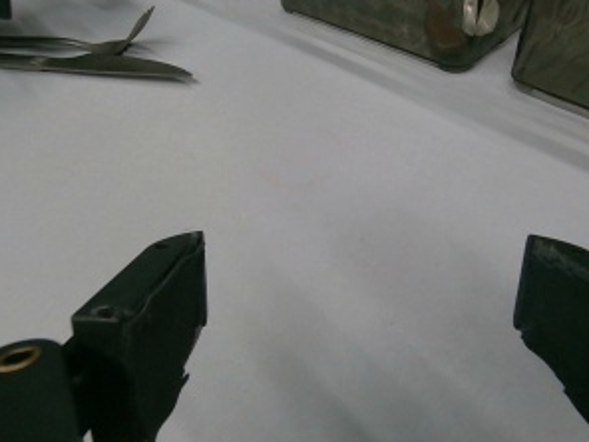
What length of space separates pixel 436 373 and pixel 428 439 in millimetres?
18

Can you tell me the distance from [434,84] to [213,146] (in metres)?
0.11

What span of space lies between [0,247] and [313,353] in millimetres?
149

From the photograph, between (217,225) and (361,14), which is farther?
(361,14)

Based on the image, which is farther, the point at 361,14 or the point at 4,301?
the point at 361,14

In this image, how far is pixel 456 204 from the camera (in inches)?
6.40

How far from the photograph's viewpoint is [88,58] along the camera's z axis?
0.29 meters

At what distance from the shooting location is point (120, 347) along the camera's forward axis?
63mm

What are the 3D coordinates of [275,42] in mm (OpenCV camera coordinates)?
(-11, -111, 270)

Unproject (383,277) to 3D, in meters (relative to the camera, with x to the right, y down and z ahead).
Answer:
(0.031, 0.020, 0.148)

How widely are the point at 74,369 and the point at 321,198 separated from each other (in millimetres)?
125

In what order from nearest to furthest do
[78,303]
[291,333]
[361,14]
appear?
[291,333]
[78,303]
[361,14]

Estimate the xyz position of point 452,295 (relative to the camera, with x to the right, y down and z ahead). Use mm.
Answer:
(52, 24, 139)

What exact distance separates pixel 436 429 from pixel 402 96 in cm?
15.4

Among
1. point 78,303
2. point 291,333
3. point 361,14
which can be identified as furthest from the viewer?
point 361,14

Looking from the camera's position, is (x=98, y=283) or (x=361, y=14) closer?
(x=98, y=283)

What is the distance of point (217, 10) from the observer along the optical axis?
0.32m

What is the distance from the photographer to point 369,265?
0.15 meters

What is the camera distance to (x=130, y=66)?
274 mm

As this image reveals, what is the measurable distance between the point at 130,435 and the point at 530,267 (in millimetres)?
80

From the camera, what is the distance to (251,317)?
148 millimetres

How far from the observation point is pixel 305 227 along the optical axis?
0.17m

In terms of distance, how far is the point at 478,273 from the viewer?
14.2 cm
